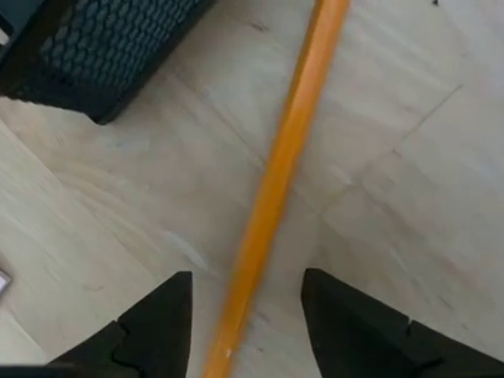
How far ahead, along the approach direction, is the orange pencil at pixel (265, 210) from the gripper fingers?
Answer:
1.0 centimetres
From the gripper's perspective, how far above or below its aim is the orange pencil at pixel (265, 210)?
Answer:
up 1.9 centimetres
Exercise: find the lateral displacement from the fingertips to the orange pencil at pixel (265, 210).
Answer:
right 0.5 centimetres
